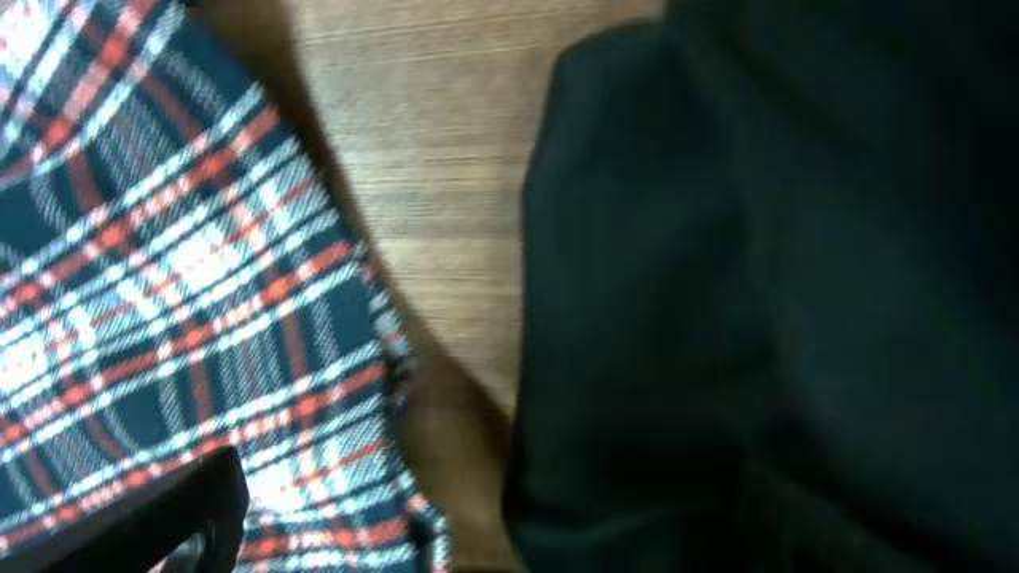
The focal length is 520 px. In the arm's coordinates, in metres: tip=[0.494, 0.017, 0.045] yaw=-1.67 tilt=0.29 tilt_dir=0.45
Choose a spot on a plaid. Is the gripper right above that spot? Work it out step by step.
Plaid: at (203, 335)
Going straight down, the gripper lands at: (531, 381)
Gap right in the image ≈ -0.103 m
Gap up in the image ≈ 0.007 m
Image right, in the arm's axes = (cos(yaw), sin(yaw)) = (cos(-1.67), sin(-1.67)) = (-0.099, -0.995)
Image up, in the arm's axes = (-sin(yaw), cos(yaw)) = (0.995, -0.099)
Move = gap right × image right + gap up × image up = -0.103 × (-0.099, -0.995) + 0.007 × (0.995, -0.099) = (0.017, 0.102) m
New position = tip + move = (0.494, 0.017) + (0.017, 0.102) = (0.511, 0.119) m
Distance to move = √(0.017² + 0.102²) = 0.103 m
Lined up (within 0.02 m)? 0.103 ≥ 0.02, so no
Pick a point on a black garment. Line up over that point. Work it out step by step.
Black garment: at (702, 304)
Going straight down, the gripper lands at: (531, 381)
Gap right in the image ≈ 0.042 m
Gap up in the image ≈ 0.024 m
Image right, in the arm's axes = (cos(yaw), sin(yaw)) = (cos(-1.67), sin(-1.67)) = (-0.099, -0.995)
Image up, in the arm's axes = (-sin(yaw), cos(yaw)) = (0.995, -0.099)
Move = gap right × image right + gap up × image up = 0.042 × (-0.099, -0.995) + 0.024 × (0.995, -0.099) = (0.020, -0.044) m
New position = tip + move = (0.494, 0.017) + (0.020, -0.044) = (0.514, -0.027) m
Distance to move = √(0.020² + (-0.044)²) = 0.048 m
Already lined up (within 0.02 m)? 0.048 ≥ 0.02, so no
